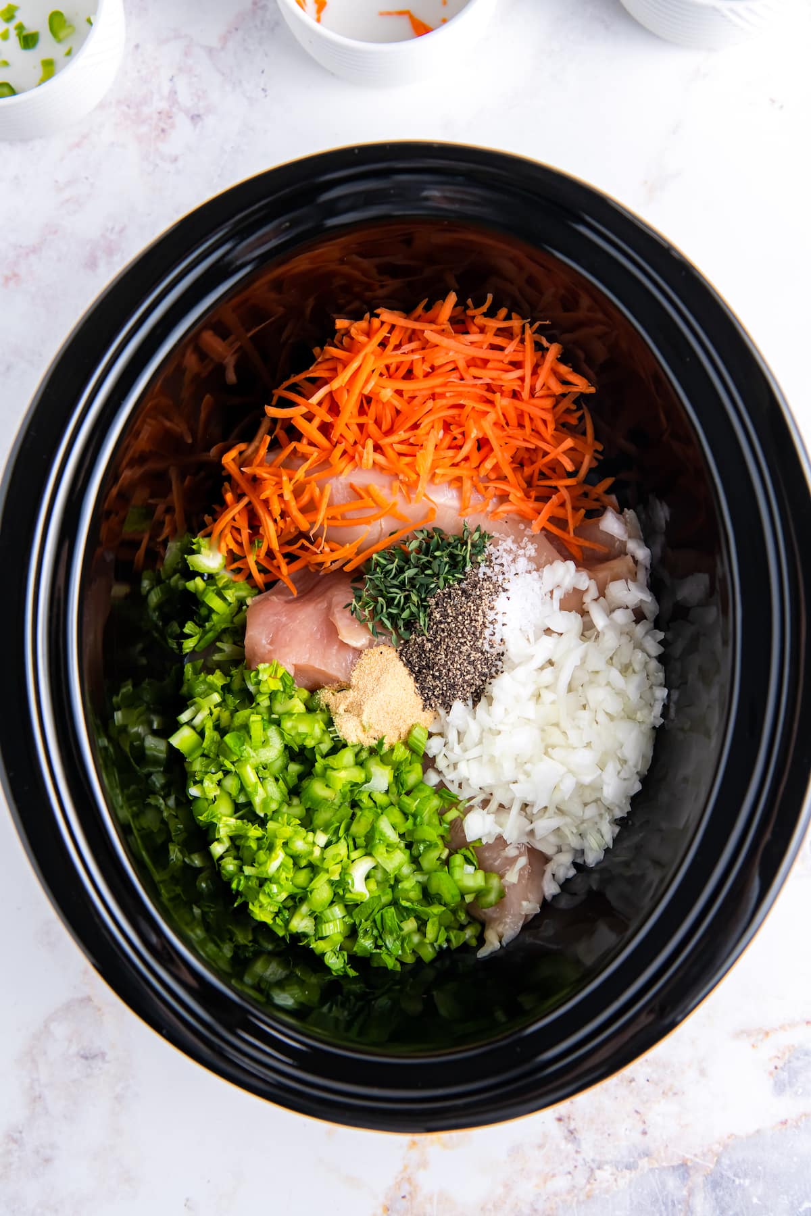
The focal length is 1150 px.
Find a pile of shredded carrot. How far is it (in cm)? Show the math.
Position in the image: (413, 438)
Endpoints: (209, 518), (588, 383)
Size in pixels = √((588 − 209)² + (518 − 383)²) = 402 px
Real size ≈ 14.7 cm
Depth = focal length × real size / size in pixels = 1150 × 14.7 / 402 = 42.1 cm
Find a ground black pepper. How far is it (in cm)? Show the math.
Position in the image: (455, 644)
Endpoints: (434, 708), (478, 569)
Size in pixels = √((478 − 434)² + (708 − 569)²) = 146 px
Real size ≈ 5.2 cm
Depth = focal length × real size / size in pixels = 1150 × 5.2 / 146 = 41.0 cm
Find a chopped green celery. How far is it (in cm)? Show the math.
Position in the image: (298, 802)
Endpoints: (144, 575), (429, 958)
Size in pixels = √((429 − 144)² + (958 − 575)²) = 477 px
Real size ≈ 16.7 cm
Depth = focal length × real size / size in pixels = 1150 × 16.7 / 477 = 40.3 cm
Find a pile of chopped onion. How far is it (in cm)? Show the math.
Position in the image: (557, 717)
Endpoints: (546, 893), (590, 579)
Size in pixels = √((590 − 546)² + (893 − 579)²) = 317 px
Real size ≈ 11.3 cm
Depth = focal length × real size / size in pixels = 1150 × 11.3 / 317 = 41.0 cm
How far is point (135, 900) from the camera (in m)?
0.365
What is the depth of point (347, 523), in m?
0.421
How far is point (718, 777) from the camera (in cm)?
35.9
